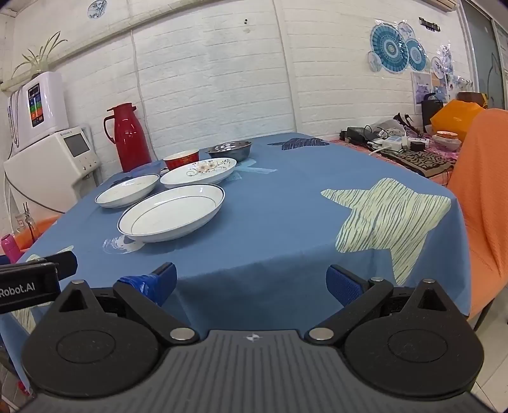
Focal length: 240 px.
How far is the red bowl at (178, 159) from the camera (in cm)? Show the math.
Actual size ≈ 9.6 cm
Opposite edges: (165, 164), (198, 153)
Size in pixels = sqrt((198 - 165)^2 + (164 - 153)^2) = 35 px
Depth = focal length * actual size / size in pixels = 240 * 9.6 / 35 = 65.8 cm
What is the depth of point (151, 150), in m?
0.994
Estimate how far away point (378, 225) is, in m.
0.260
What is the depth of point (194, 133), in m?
1.008
